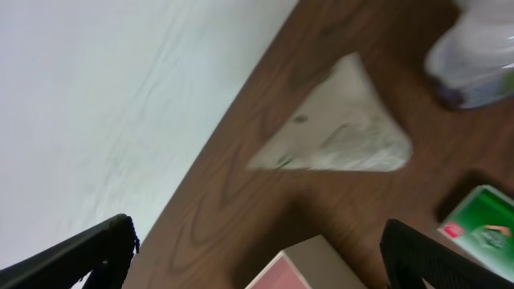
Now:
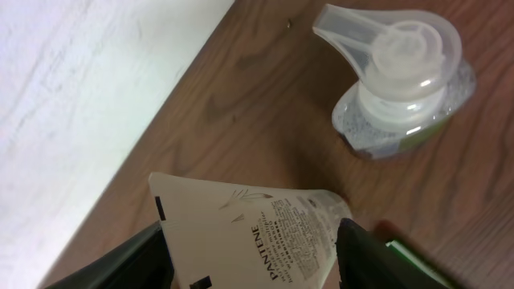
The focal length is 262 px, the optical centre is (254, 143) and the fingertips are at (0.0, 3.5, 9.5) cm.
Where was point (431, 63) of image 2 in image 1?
out of view
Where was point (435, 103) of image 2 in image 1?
out of view
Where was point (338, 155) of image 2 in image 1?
[425, 110]
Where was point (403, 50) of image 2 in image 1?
out of view
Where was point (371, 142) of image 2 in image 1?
[469, 80]
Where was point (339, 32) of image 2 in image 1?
out of view
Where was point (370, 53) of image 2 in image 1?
out of view
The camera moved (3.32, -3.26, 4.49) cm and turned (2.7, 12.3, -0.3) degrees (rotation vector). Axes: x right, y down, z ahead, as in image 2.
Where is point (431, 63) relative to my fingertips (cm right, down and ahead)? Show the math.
Match in image 1: out of view, so can't triangulate
Depth by eye ≈ 9.4 cm
Right of the camera = (x − centre x) × depth / focal length = (431 − 254) × 9.4 / 262 = 6.4 cm
Down from the camera = (y − centre y) × depth / focal length = (63 − 143) × 9.4 / 262 = -2.9 cm
From the fingertips = (right, down, depth) − fingertips = (6.4, -2.9, 9.4) − (0.0, 3.5, 9.5) = (6.4, -6.4, -0.1) cm
If I closed now, would that point be between the fingertips? no
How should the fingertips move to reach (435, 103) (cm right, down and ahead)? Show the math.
Match in image 1: out of view, so can't triangulate
Depth by eye ≈ 12.7 cm
Right of the camera = (x − centre x) × depth / focal length = (435 − 254) × 12.7 / 262 = 8.8 cm
Down from the camera = (y − centre y) × depth / focal length = (103 − 143) × 12.7 / 262 = -1.9 cm
From the fingertips = (right, down, depth) − fingertips = (8.8, -1.9, 12.7) − (0.0, 3.5, 9.5) = (8.8, -5.4, 3.2) cm
If I closed now, would that point be between the fingertips? no
